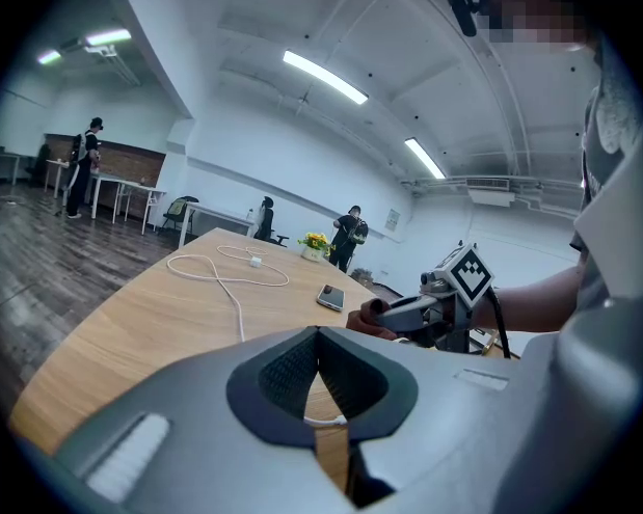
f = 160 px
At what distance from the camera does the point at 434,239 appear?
3.5 m.
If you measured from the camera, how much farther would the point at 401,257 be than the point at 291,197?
1.2 m.
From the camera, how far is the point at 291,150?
2.7 m.
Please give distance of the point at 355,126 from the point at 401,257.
3.5 m.
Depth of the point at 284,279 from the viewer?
0.5 m.
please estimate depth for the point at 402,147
2.8 m.
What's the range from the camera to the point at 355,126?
2.6 m.
